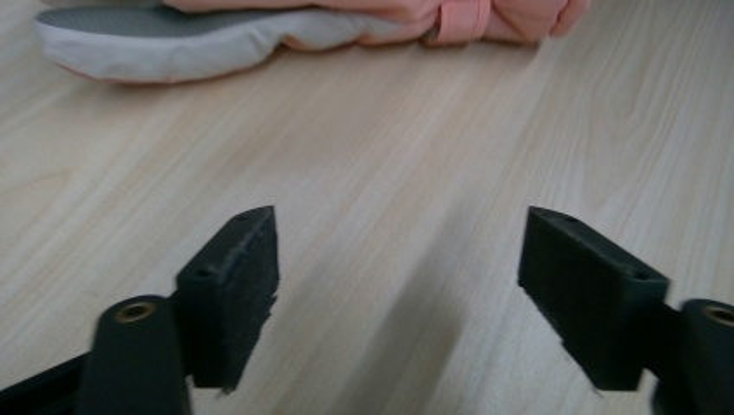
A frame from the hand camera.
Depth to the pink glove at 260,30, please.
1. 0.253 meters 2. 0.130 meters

2

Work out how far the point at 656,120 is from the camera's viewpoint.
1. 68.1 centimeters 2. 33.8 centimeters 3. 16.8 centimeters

3

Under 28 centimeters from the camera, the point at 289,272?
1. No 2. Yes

2

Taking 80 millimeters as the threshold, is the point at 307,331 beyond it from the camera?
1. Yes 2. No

1

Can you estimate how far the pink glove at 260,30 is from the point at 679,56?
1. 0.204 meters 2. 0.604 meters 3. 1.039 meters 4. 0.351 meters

1

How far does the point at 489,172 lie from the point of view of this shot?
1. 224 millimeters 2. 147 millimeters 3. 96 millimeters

2

